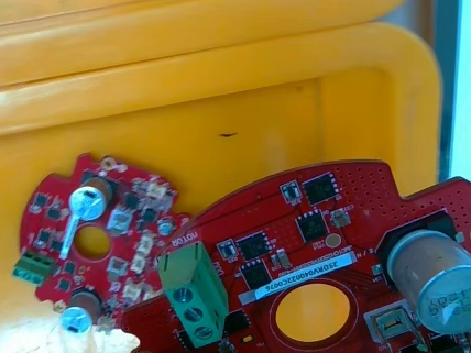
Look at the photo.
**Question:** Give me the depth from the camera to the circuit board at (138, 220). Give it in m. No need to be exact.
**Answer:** around 0.21 meters

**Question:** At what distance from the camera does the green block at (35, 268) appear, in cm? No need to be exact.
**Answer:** around 21 centimeters

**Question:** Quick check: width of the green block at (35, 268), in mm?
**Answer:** around 16 millimeters

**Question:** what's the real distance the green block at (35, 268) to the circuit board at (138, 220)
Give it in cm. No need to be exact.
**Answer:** around 6 centimeters

